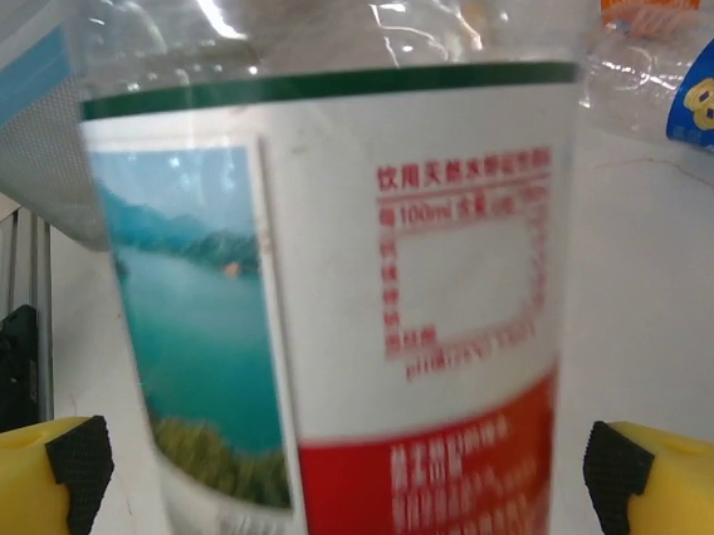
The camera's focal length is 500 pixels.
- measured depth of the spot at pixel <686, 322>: 0.22 m
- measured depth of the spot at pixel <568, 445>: 0.21 m
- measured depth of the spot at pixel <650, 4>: 0.28 m
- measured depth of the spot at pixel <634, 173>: 0.27 m
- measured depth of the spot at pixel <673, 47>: 0.24 m
